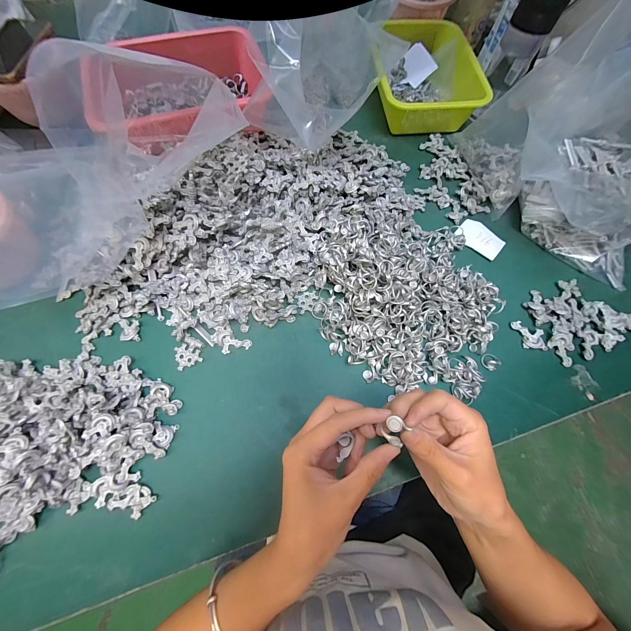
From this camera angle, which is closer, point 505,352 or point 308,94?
point 505,352

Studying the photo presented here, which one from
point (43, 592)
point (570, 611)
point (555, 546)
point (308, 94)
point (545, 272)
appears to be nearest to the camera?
point (570, 611)

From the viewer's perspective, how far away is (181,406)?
33.6 cm

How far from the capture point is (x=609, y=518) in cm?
94.4

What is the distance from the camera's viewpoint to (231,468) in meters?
0.316

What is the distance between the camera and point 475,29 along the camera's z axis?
2.027 feet

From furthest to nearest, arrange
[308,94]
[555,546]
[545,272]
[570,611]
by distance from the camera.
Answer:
[555,546] → [308,94] → [545,272] → [570,611]

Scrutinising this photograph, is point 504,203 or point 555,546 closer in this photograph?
point 504,203

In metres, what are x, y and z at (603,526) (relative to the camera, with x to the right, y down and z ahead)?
(1.006, 0.739, 0.934)

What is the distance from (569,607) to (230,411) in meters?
0.378

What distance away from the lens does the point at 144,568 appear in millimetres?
279

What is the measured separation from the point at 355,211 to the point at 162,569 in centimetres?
49.2

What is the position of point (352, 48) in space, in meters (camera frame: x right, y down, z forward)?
(0.073, -0.527, 0.528)

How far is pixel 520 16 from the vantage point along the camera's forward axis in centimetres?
43.9

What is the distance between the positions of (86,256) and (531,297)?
2.200 ft

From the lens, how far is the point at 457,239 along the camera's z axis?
432mm

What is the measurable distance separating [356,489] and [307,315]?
23.7cm

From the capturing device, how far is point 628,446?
1052 millimetres

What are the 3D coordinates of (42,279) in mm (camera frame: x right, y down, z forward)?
(-383, -51, 374)

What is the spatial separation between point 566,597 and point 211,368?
16.73 inches

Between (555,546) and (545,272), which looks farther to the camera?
(555,546)

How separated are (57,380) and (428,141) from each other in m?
0.718

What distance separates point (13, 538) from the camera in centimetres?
28.3
